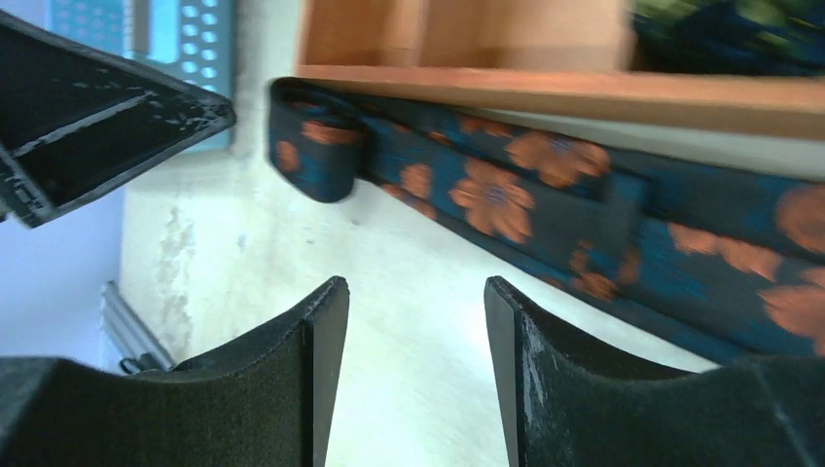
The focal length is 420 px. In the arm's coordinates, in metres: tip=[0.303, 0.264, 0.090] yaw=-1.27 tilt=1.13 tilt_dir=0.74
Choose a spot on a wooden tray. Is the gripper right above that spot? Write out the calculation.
Wooden tray: pixel (534, 55)
Where the gripper would land: (514, 279)
Offset right in the image ≈ 0.018 m
Offset up in the image ≈ 0.100 m
Image right, in the arm's axes = (cos(yaw), sin(yaw)) = (cos(-1.27), sin(-1.27)) = (0.296, -0.955)
Image up, in the arm's axes = (-sin(yaw), cos(yaw)) = (0.955, 0.296)
Move = offset right × image right + offset up × image up = 0.018 × (0.296, -0.955) + 0.100 × (0.955, 0.296) = (0.101, 0.012) m
New position = tip + move = (0.303, 0.264) + (0.101, 0.012) = (0.404, 0.276) m
Distance to move = √(0.101² + 0.012²) = 0.102 m
Lined up (within 0.02 m)? 0.102 ≥ 0.02, so no
